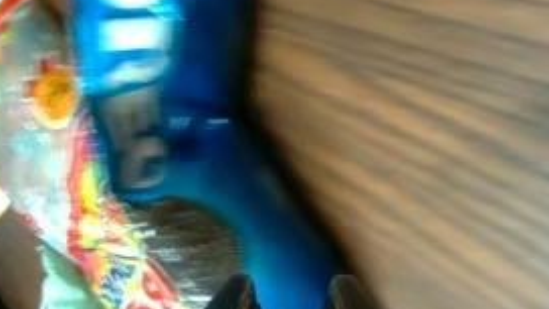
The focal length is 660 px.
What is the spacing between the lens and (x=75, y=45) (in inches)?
6.90

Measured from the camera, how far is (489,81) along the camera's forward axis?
0.14 m

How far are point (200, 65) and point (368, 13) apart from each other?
0.05m

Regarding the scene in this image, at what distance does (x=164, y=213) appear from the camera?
0.18m

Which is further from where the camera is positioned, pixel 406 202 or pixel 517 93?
pixel 406 202

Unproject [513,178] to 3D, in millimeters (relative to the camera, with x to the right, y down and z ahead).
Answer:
(53, 5, 145)

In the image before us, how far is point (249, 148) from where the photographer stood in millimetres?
199

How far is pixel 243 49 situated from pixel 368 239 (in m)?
0.07

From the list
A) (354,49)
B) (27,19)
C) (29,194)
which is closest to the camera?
(354,49)

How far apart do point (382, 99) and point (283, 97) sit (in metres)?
0.04

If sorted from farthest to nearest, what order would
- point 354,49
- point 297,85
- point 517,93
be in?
point 297,85, point 354,49, point 517,93

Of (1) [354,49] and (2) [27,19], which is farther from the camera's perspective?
(2) [27,19]

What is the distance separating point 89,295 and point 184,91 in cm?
21.3

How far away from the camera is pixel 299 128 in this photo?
0.19 meters

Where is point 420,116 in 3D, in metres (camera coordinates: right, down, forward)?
(0.035, -0.009, 0.157)

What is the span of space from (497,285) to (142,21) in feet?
0.36

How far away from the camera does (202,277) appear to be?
0.623ft

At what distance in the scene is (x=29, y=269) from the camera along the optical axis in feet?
1.60

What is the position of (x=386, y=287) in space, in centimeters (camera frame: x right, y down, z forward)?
(3.3, 3.8, 19.5)

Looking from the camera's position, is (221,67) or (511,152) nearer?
(511,152)

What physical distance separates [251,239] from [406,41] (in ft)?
0.24

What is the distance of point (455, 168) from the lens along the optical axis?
6.16 inches

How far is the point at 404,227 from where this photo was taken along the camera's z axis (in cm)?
17.8
